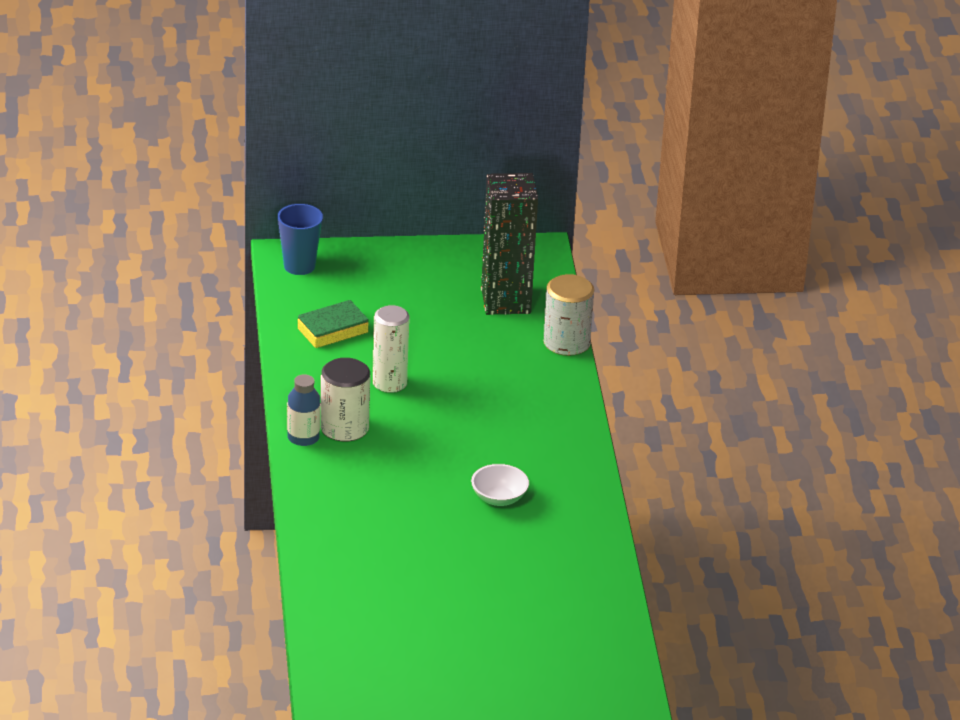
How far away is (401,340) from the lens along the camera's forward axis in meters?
5.448

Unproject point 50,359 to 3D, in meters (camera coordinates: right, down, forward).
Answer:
(-0.792, -0.001, 6.569)

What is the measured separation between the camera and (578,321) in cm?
556.2

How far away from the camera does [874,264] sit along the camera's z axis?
6.930 meters

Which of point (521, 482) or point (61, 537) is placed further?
point (61, 537)

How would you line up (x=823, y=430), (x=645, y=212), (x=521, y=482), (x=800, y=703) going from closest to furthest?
(x=521, y=482) → (x=800, y=703) → (x=823, y=430) → (x=645, y=212)

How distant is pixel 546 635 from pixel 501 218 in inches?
31.70

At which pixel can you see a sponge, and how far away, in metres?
(333,323), 5.602 metres

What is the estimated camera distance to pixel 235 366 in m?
6.575

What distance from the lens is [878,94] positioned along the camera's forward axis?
743.8cm

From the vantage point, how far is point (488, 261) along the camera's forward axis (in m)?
5.623

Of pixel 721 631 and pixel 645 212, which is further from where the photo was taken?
pixel 645 212

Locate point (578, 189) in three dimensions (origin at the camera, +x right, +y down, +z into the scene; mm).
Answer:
(196, -340, 7101)

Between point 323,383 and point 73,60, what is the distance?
2.247 m

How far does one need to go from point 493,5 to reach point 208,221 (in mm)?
1481

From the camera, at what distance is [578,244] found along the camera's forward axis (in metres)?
6.944

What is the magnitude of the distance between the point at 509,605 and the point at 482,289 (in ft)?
2.536

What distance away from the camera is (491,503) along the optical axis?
527.1 centimetres

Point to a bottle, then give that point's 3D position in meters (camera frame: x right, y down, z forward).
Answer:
[303,412], at (-0.265, 0.079, 5.351)
